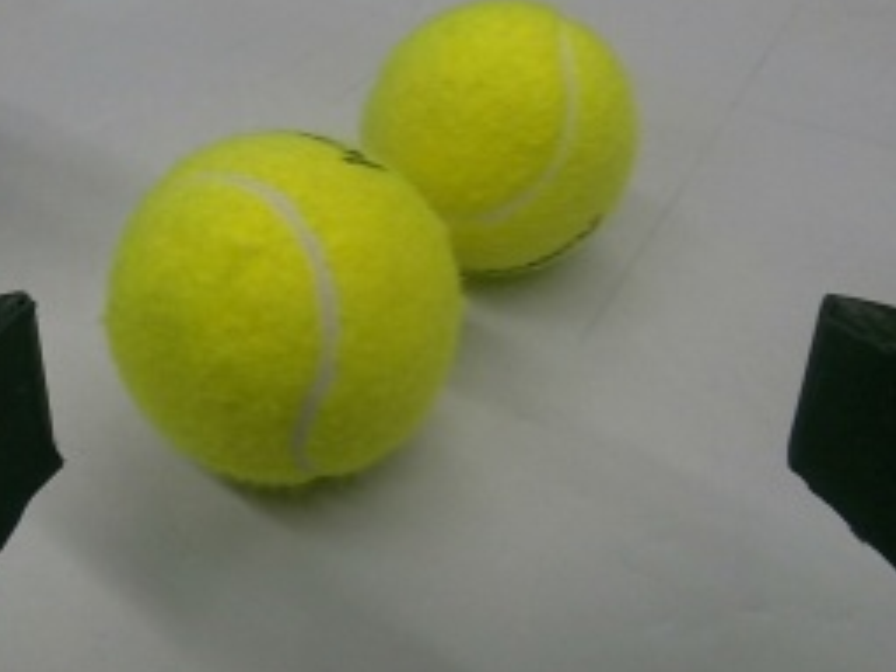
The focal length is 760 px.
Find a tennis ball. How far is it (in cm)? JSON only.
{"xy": [281, 306], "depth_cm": 11.9}
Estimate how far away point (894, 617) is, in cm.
13.4
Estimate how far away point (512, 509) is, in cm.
15.1
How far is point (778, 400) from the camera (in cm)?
17.0
